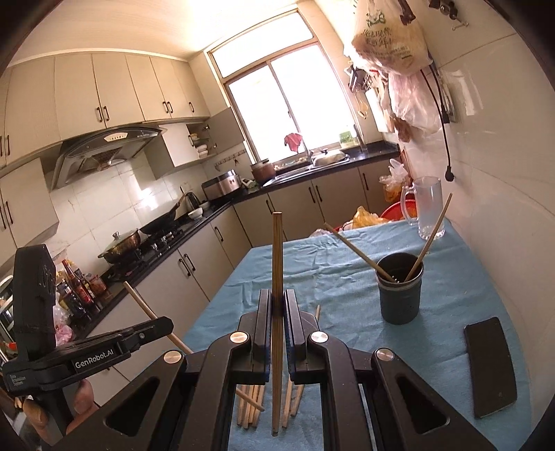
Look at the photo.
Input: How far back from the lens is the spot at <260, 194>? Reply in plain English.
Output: The distance between the camera and the spot at <260, 194> comes out to 1.72 m.
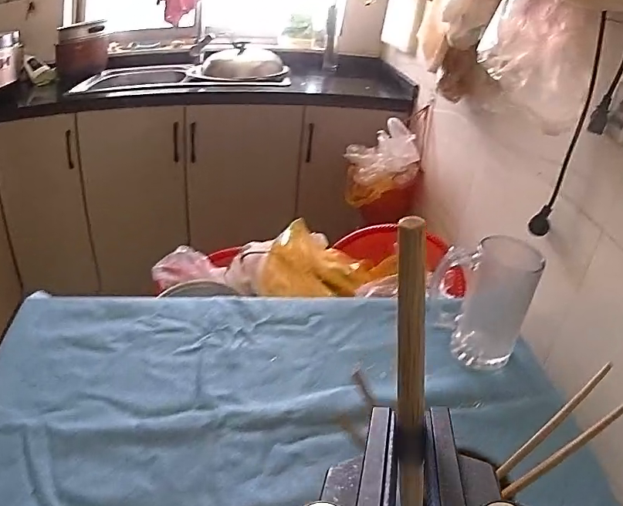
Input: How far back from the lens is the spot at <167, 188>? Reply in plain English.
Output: The distance between the camera and the spot at <167, 188> comes out to 1.51 m.
